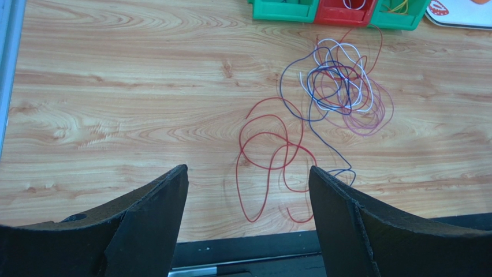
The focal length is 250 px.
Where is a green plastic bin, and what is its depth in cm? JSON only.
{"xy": [305, 11], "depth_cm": 46.3}
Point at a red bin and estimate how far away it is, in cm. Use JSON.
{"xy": [334, 14], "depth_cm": 47.9}
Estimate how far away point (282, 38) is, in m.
0.486
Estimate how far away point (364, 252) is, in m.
0.077
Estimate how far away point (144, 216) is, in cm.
8.6
